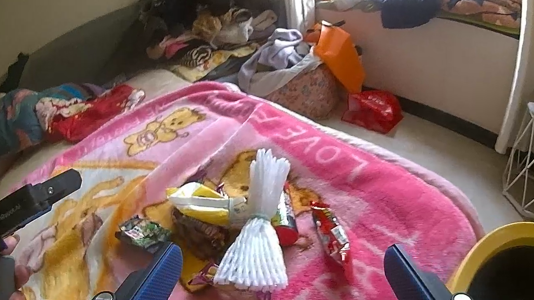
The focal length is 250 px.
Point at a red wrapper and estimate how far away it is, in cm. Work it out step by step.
Location: (331, 234)
Endpoints: (320, 240), (345, 230)
Size in the image = √((345 - 320)² + (240 - 230)²) = 27 px
Actual size ≈ 2.7 cm
Distance from the camera = focal length · actual size / size in the image = 250 · 2.7 / 27 = 25.0 cm
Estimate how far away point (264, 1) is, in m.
1.522
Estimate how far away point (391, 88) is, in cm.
145.2
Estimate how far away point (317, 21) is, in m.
1.591
